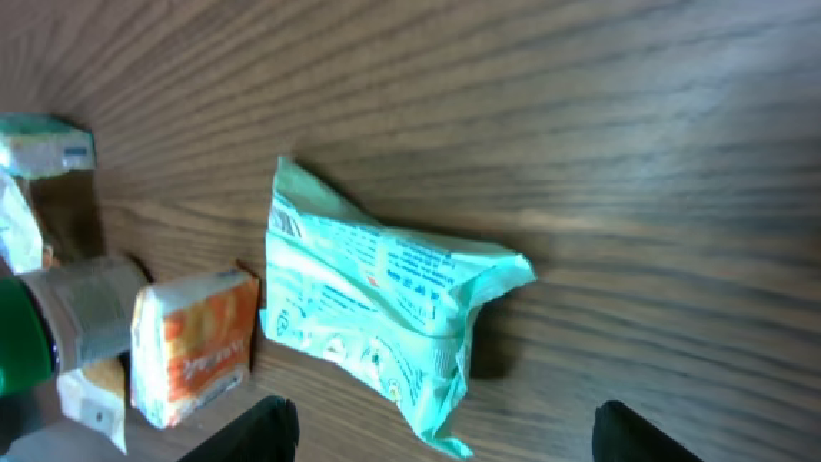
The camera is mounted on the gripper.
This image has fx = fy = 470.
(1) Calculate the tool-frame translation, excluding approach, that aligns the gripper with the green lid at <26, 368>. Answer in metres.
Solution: Go 0.241 metres to the left and 0.095 metres down.
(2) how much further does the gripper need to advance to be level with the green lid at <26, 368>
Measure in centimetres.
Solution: Around 13.5 centimetres forward.
